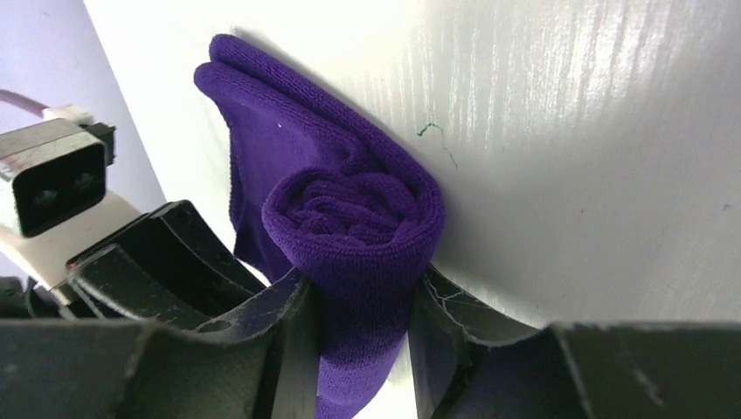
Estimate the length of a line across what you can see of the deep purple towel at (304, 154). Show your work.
Actual size ~ 14.2 cm
Edge pixels: (249, 44), (399, 346)
Apparent size = sqrt((399 - 249)**2 + (346 - 44)**2) = 337 px
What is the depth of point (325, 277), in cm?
11.0
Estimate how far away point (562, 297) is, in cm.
10.4
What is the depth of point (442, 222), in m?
0.117
